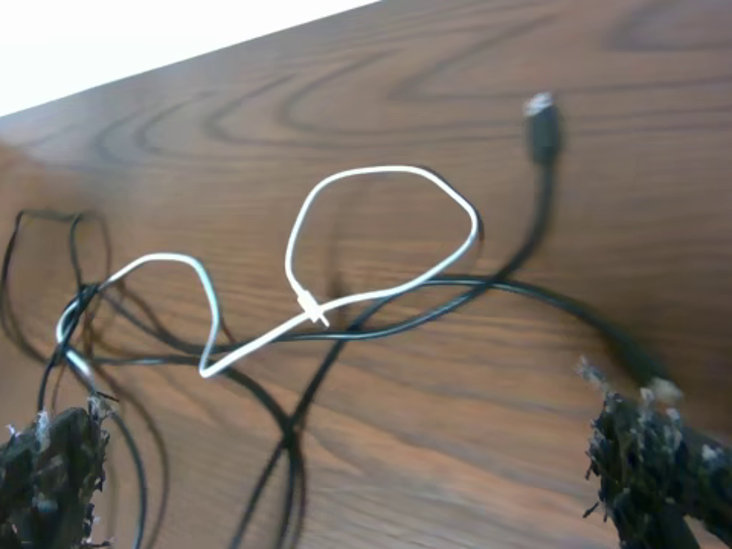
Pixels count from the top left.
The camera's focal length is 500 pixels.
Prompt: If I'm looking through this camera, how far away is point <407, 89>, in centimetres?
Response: Estimated at 34.2 cm.

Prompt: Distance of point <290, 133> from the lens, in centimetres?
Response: Estimated at 38.3 cm.

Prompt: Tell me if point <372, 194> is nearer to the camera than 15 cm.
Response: nope

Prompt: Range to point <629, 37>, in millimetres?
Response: Point <629, 37> sits about 276 mm away.

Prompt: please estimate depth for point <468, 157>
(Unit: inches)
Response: Around 11.5 in.

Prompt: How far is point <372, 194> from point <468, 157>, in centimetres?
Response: Best guess: 6.3 cm.

